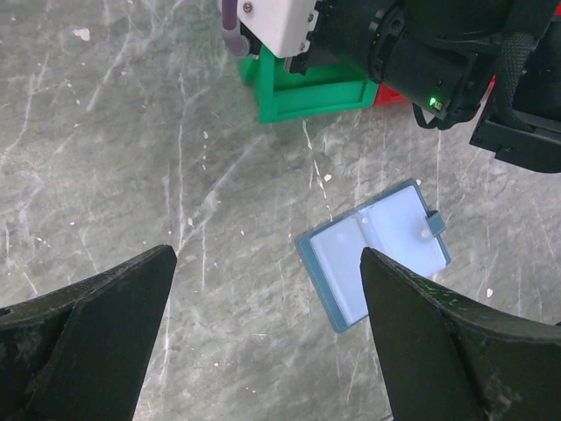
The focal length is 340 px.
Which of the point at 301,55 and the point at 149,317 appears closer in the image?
the point at 149,317

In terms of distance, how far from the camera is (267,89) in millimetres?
286

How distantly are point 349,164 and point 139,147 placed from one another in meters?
0.208

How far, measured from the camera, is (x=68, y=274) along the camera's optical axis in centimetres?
28.0

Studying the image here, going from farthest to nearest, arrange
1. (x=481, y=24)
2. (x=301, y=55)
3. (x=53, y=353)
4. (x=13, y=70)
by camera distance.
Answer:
1. (x=13, y=70)
2. (x=301, y=55)
3. (x=481, y=24)
4. (x=53, y=353)

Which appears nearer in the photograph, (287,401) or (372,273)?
(372,273)

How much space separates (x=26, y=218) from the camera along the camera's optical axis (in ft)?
0.903

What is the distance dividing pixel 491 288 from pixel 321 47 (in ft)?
1.126

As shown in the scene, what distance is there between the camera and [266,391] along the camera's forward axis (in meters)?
0.319

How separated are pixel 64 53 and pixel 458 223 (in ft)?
1.435

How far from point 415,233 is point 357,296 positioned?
0.093 meters

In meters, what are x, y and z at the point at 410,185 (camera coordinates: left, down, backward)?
(-0.144, -0.030, -0.376)

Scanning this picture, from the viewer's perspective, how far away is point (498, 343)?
0.062 m

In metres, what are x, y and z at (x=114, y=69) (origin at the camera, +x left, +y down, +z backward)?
(0.148, -0.128, -0.304)

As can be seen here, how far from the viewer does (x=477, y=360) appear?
0.069 meters

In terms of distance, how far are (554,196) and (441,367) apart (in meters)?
0.493

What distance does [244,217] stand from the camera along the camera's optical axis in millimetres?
327

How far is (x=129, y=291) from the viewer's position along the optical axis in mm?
112

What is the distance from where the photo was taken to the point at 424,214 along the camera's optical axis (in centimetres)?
37.4

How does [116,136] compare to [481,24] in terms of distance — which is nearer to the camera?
[481,24]

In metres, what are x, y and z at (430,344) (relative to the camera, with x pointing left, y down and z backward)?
(-0.040, 0.035, -0.090)

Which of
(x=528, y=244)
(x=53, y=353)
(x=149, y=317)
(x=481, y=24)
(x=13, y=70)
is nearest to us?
(x=53, y=353)

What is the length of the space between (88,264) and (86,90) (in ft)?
0.493
